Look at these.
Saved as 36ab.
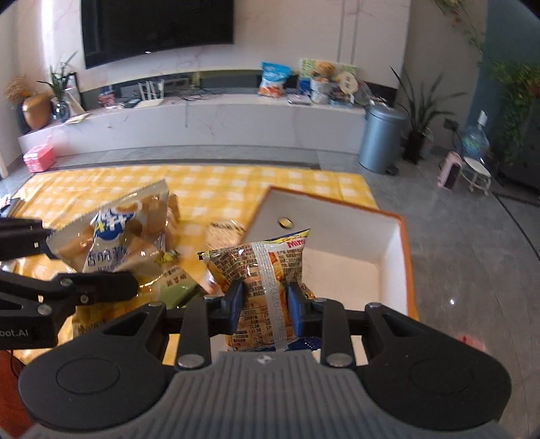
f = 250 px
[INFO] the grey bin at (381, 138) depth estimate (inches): 53
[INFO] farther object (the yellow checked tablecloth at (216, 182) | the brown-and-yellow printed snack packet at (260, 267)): yellow checked tablecloth
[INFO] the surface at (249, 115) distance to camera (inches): 60
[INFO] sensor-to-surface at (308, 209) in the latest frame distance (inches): 15
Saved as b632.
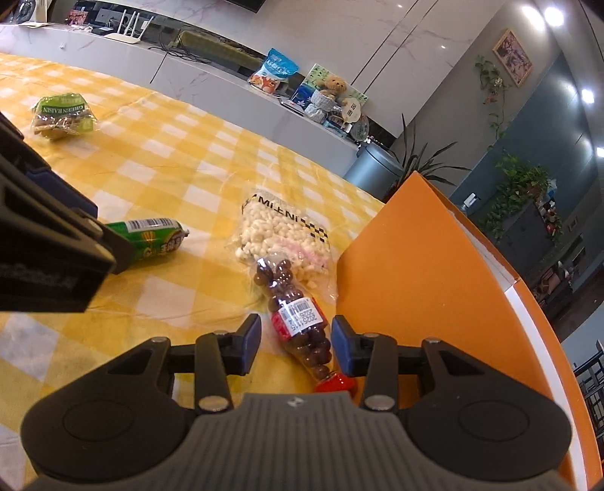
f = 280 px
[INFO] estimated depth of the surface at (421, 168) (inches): 66
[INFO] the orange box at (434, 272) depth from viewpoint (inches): 6
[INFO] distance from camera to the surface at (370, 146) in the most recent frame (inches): 55
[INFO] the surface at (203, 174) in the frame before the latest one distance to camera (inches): 25
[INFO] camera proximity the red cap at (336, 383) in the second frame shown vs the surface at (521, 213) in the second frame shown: red cap at (336, 383) in the second frame shown
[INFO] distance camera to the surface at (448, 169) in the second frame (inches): 76
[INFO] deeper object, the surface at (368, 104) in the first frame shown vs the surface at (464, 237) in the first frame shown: surface at (368, 104) in the first frame shown
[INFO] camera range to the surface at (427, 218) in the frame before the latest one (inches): 47
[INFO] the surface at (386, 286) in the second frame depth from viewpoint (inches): 7
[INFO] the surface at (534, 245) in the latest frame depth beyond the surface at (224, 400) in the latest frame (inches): 85
